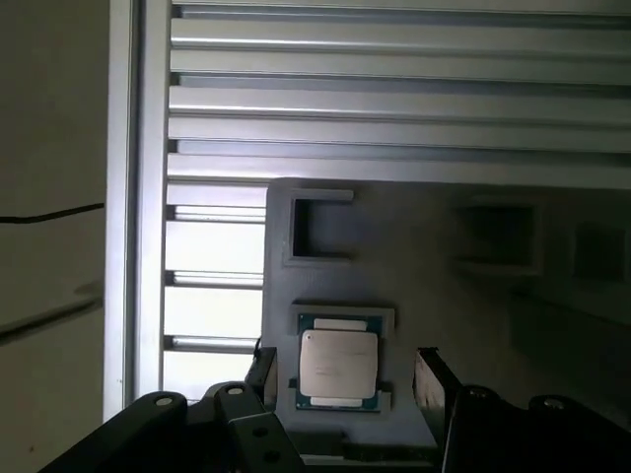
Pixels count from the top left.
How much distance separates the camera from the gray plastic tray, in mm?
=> about 226 mm
